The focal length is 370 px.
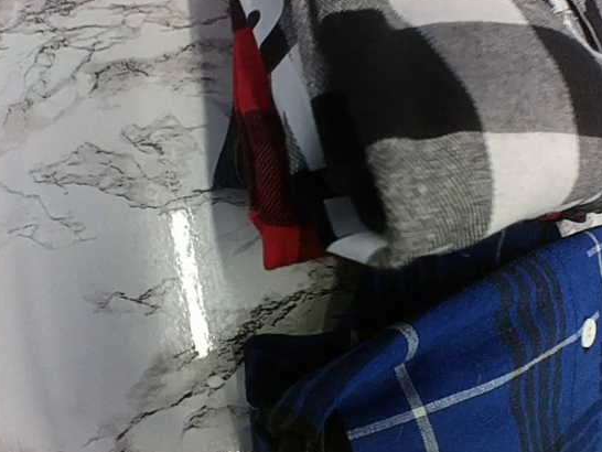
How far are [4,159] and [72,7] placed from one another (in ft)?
0.268

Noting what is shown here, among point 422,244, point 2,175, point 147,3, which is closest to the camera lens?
point 422,244

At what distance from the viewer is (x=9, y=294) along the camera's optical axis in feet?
0.358

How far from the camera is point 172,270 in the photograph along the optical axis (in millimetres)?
136

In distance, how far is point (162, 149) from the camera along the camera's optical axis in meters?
0.143

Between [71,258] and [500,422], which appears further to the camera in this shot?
[71,258]

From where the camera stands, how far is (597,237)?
0.136 meters

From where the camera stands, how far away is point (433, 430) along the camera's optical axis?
0.090m

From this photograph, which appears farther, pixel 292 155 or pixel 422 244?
pixel 292 155

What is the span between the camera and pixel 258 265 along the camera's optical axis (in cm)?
14.9

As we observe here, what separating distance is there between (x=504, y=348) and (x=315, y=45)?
0.341 feet

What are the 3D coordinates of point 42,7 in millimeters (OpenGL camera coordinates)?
(-127, 106, -130)

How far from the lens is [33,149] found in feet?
0.400

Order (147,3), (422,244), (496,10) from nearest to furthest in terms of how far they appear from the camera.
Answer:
(422,244)
(496,10)
(147,3)

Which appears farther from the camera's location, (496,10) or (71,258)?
(71,258)

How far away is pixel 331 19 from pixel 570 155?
0.071 m

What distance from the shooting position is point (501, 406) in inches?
3.82

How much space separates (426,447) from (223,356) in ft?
0.269

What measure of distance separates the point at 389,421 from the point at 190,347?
0.261ft

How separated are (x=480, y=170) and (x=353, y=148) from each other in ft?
0.088

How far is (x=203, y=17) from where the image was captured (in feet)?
0.529

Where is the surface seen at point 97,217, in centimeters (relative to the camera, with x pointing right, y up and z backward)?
(-7.8, 0.3, -12.9)

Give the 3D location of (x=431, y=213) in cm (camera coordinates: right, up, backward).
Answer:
(2.3, 0.2, -6.4)
